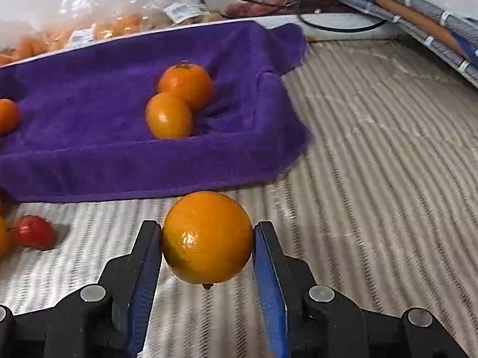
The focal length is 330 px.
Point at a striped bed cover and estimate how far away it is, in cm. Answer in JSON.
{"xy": [415, 196], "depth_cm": 17.0}
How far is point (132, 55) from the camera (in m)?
0.366
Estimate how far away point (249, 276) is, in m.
0.156
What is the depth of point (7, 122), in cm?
30.1
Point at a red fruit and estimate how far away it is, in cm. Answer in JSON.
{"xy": [33, 230], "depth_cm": 18.2}
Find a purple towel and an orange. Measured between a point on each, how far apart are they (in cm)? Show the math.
Purple towel: at (118, 162), depth: about 19.9 cm
Orange: at (207, 240), depth: about 10.5 cm
Offset across the image: about 5.8 cm
Depth offset = 19.9 - 10.5 = 9.4 cm
Straight-line distance = sqrt(offset across the image^2 + depth offset^2) = sqrt(5.8^2 + 9.4^2) = 11.0 cm
